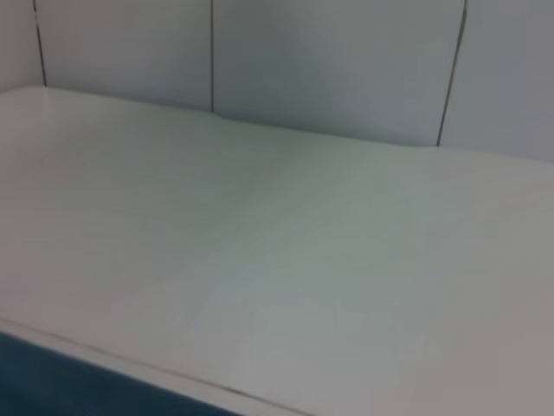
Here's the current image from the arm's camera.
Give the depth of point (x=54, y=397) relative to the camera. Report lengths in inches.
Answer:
Approx. 13.5 inches
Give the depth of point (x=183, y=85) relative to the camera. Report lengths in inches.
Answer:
Approx. 37.7 inches
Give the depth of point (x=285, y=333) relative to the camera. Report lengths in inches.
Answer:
Approx. 16.1 inches
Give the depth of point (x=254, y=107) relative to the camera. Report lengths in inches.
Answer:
Approx. 35.9 inches
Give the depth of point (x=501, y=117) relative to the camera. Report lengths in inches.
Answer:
Approx. 31.1 inches
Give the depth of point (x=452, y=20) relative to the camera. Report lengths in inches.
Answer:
Approx. 29.7 inches
